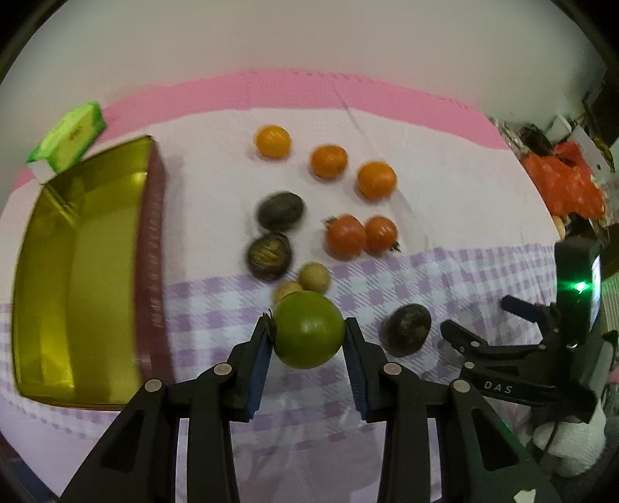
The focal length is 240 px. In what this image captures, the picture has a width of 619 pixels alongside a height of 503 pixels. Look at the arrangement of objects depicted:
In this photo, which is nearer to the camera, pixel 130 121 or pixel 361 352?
pixel 361 352

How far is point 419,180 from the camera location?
0.259 metres

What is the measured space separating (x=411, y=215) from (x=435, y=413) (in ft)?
0.647

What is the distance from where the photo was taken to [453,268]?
199mm

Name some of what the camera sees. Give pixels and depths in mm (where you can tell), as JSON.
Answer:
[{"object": "open tin", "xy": [77, 271]}, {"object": "green packet", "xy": [67, 135]}, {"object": "green fruit", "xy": [308, 330], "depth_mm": 106}]

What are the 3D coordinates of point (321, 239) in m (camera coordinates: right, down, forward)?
(0.012, -0.021, 0.205)

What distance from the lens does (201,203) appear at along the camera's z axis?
0.663 ft

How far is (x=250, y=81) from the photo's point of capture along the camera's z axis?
0.316 metres

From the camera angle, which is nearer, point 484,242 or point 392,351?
point 392,351

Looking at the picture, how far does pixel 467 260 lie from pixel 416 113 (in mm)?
303

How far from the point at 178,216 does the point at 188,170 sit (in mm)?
60

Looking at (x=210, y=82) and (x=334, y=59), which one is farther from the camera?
(x=334, y=59)

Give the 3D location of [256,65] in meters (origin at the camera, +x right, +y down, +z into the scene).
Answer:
(-0.094, -0.362, 0.320)

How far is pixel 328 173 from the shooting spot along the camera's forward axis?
221 millimetres

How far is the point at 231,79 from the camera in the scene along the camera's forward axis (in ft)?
1.034

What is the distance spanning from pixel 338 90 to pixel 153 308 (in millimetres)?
414

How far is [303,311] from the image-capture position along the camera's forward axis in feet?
0.366

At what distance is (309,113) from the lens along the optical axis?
28.7 cm
